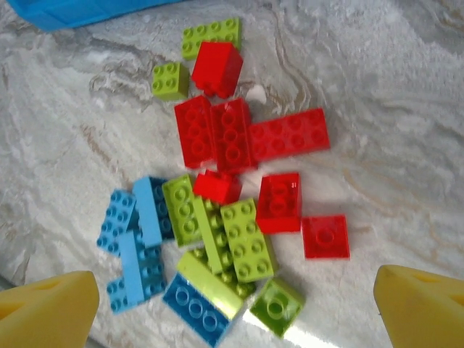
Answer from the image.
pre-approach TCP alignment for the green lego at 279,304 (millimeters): 35 to the right; 112 down
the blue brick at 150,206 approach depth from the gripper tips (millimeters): 154
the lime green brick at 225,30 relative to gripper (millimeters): 8 to the left; 82 up; 245 forward
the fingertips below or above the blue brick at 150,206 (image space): below
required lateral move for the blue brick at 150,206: left
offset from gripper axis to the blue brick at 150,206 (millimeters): 76 to the left; 66 down
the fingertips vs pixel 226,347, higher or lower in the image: higher
